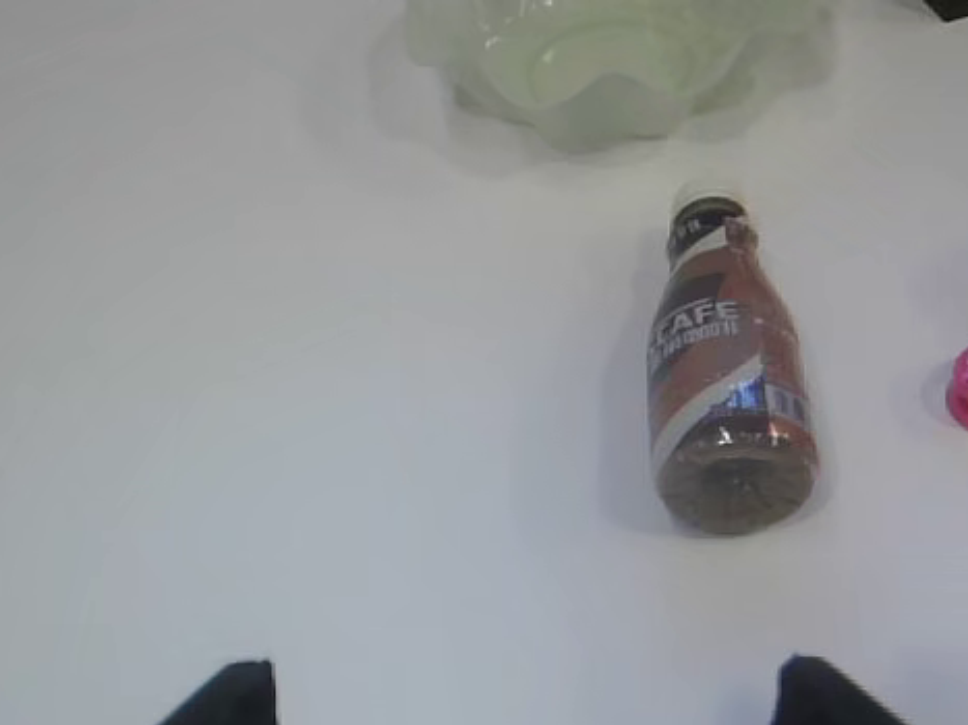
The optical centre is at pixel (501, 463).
Hey, could you tell me where the bottle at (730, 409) sits relative to the gripper camera? Give me x, y, z in millimeters, with the axes defined as x right, y down, z forward.

78, -19, 348

